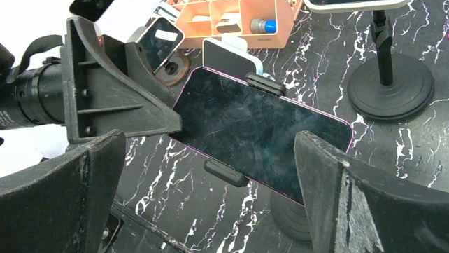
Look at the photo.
The approach depth from the fingertips to the phone at [243, 123] is about 2.4 in.
From the hand's current position, the phone at [243, 123] is to the right.
